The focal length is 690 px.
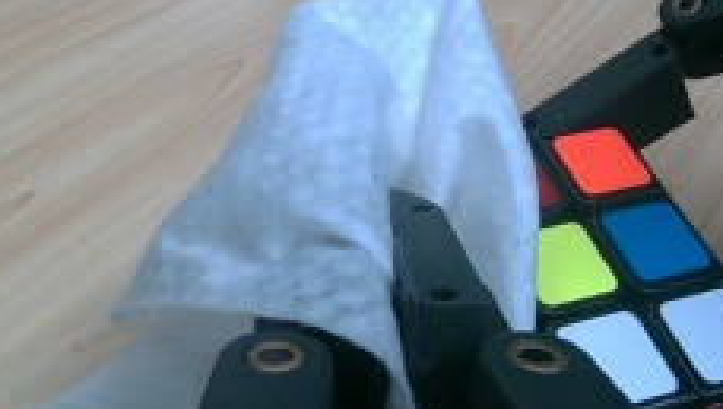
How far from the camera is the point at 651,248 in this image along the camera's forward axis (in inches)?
4.78

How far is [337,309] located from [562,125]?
8.0 centimetres

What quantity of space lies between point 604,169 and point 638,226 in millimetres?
14

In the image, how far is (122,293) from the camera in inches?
7.93

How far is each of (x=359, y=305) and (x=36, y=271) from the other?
0.16 m

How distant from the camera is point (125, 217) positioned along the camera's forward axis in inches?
8.63

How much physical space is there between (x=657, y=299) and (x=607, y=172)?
27 millimetres

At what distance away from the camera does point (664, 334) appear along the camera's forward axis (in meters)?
0.11

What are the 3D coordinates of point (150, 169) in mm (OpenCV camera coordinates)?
(-73, -12, 234)

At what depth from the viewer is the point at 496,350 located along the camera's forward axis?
2.73 inches

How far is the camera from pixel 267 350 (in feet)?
0.23

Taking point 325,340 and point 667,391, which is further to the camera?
point 667,391

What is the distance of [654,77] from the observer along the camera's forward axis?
14.0cm

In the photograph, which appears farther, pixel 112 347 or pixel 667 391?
pixel 112 347

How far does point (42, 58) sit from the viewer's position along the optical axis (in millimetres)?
263

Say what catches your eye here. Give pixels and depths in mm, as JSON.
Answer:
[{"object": "cube", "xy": [626, 267], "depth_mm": 119}, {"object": "wipe", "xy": [375, 147], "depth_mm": 101}]

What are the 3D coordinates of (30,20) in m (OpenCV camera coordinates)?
(-0.138, -0.076, 0.277)

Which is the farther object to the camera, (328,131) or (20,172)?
(20,172)
